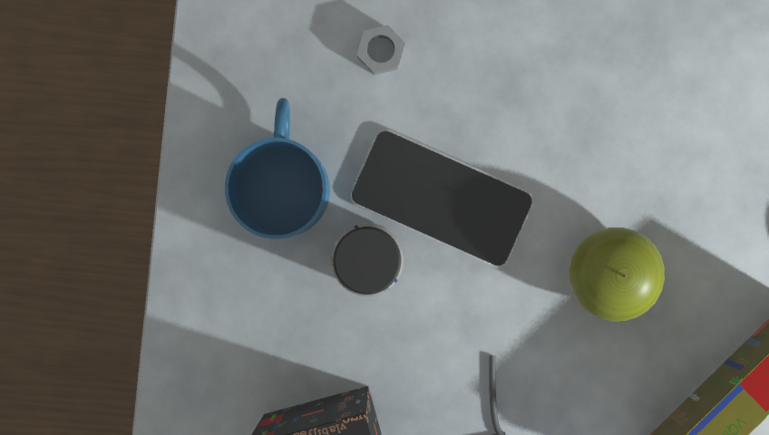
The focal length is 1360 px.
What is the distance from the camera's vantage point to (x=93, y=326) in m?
2.099

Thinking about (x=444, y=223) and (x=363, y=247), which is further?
(x=444, y=223)

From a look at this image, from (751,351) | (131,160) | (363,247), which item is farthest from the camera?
(131,160)

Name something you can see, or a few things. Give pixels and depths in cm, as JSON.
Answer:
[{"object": "mug", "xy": [277, 184], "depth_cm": 122.5}, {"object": "phone", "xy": [442, 198], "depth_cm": 122.1}]

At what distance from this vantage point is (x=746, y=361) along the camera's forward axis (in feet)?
3.861

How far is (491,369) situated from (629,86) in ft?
0.934

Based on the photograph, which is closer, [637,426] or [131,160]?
[637,426]

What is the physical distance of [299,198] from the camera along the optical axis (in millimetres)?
1225

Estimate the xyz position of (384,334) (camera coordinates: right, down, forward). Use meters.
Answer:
(0.000, 0.106, 1.229)

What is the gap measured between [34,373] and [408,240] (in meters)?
1.059

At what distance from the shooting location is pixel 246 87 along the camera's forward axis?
1.229 metres

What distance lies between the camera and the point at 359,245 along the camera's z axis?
3.605ft

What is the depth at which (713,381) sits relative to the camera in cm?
120.8

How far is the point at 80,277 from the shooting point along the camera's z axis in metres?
2.099

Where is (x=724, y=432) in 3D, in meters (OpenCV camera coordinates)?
(0.287, 0.182, 1.148)

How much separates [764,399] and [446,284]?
0.292 metres

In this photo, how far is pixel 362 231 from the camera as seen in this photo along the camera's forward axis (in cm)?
109.9

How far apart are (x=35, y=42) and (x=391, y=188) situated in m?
1.062
